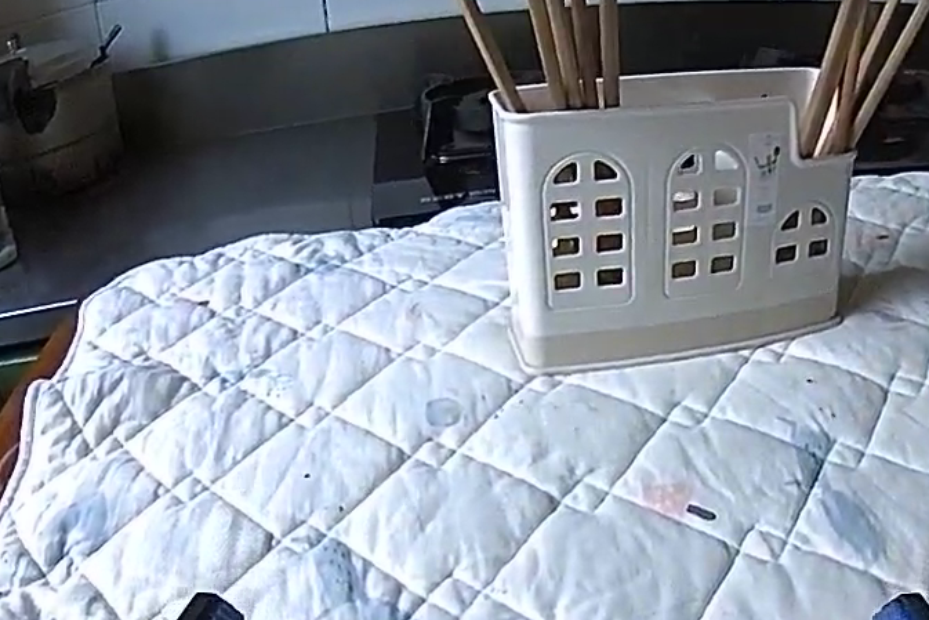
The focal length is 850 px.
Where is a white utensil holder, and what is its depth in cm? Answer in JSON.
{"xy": [672, 221], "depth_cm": 42.9}
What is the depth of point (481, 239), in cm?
62.6
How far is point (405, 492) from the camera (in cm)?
37.8
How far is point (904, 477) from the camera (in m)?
0.366
